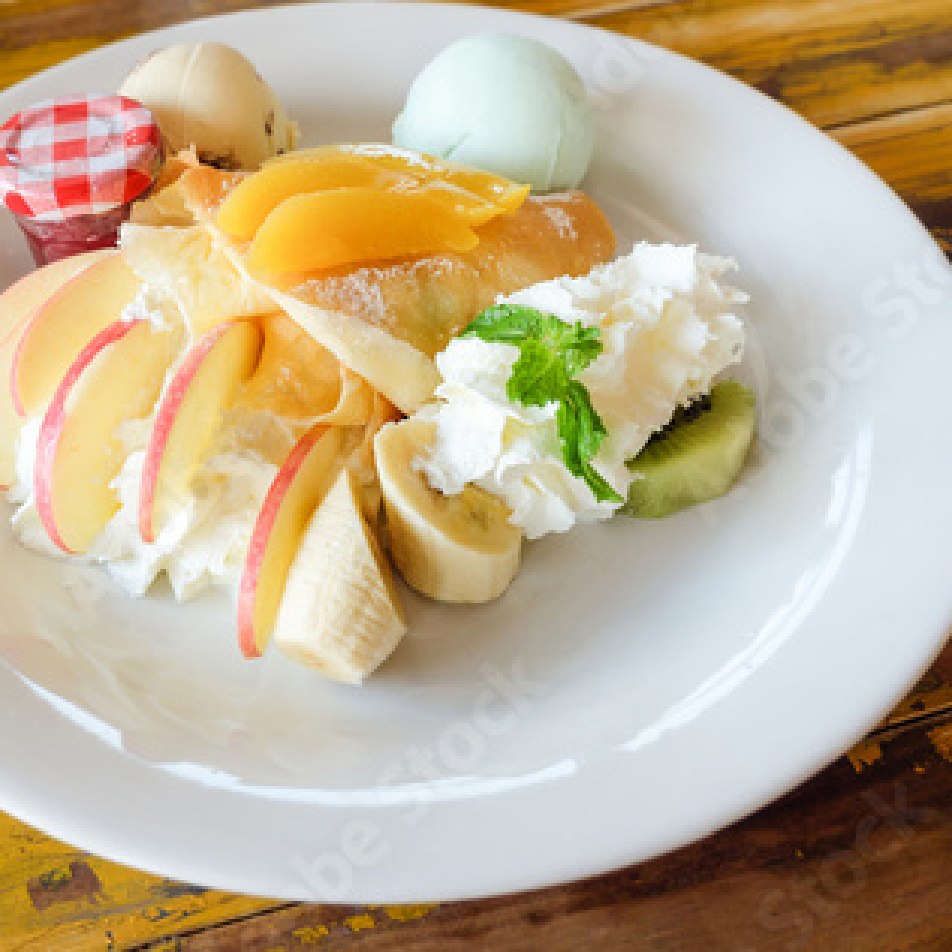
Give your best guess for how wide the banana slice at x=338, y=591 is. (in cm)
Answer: 2.4 centimetres wide.
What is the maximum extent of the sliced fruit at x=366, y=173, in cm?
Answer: About 7.6 centimetres.
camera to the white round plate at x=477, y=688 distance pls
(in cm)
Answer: Close to 33.0 centimetres.
